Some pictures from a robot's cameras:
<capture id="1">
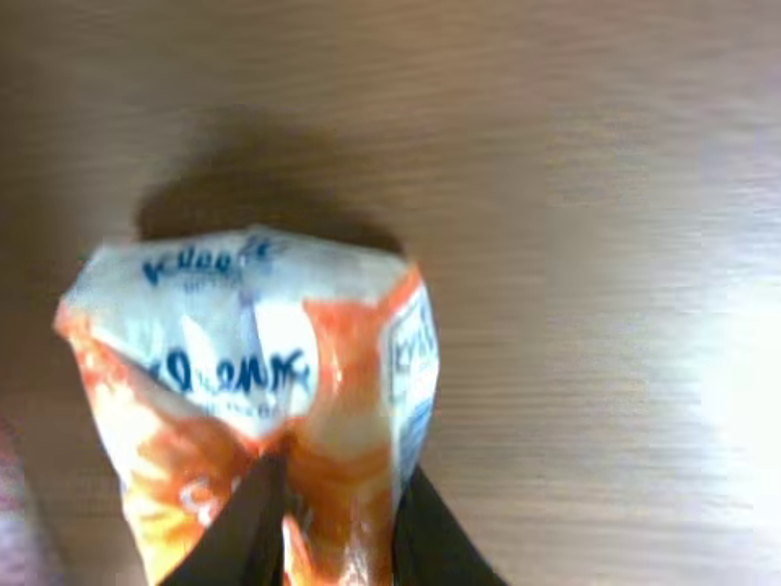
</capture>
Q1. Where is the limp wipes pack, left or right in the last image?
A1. Left

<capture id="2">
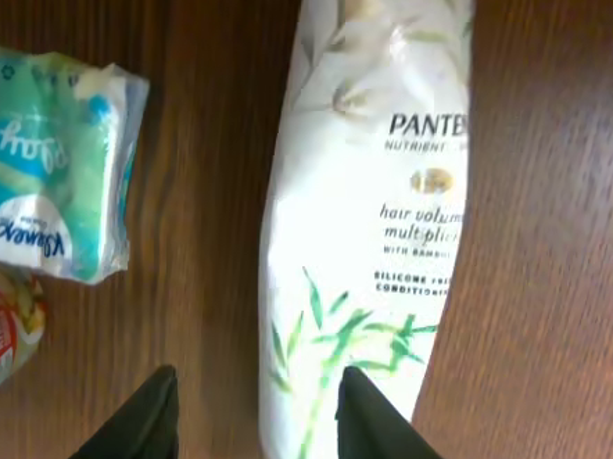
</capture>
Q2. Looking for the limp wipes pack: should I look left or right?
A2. Left

